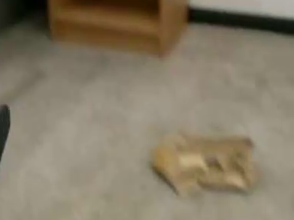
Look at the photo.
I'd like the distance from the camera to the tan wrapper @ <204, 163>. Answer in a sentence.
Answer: The camera is separated from the tan wrapper @ <204, 163> by 647 millimeters.
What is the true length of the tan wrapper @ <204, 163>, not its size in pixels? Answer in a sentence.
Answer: The longest measurement of the tan wrapper @ <204, 163> is around 176 millimeters.
